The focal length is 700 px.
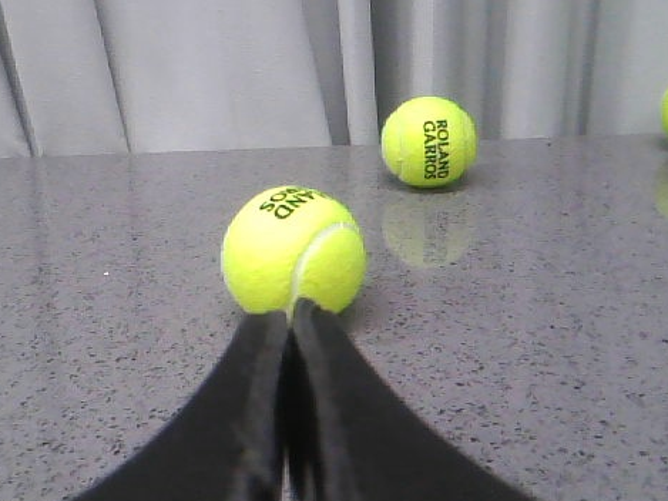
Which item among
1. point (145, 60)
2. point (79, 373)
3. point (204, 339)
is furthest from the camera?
point (145, 60)

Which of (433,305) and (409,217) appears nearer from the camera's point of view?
(433,305)

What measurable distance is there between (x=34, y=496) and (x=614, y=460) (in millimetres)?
199

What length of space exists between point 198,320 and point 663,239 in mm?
270

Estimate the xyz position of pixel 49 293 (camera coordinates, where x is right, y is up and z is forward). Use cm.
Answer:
(-16.1, -2.5, 39.0)

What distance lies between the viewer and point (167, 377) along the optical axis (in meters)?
0.307

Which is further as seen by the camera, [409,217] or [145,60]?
[145,60]

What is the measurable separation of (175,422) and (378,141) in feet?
1.947

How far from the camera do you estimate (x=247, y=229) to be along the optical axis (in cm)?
31.5

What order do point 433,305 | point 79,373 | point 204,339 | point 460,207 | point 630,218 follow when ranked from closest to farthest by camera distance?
point 79,373, point 204,339, point 433,305, point 630,218, point 460,207

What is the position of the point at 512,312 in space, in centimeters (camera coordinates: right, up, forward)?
(8.6, -2.9, 35.0)

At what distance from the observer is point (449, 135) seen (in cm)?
49.0

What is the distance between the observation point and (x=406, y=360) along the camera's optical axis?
0.314m

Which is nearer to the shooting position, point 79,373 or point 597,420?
point 597,420

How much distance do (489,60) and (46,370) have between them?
1.560 feet

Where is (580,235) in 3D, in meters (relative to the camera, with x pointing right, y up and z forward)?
(0.147, 0.010, 0.432)

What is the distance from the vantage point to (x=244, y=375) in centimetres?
9.5

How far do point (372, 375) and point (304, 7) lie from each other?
56.9cm

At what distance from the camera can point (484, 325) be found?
13.37 inches

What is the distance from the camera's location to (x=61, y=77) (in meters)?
0.634

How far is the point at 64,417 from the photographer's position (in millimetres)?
284

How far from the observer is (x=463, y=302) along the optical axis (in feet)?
1.185

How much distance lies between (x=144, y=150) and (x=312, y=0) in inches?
8.51
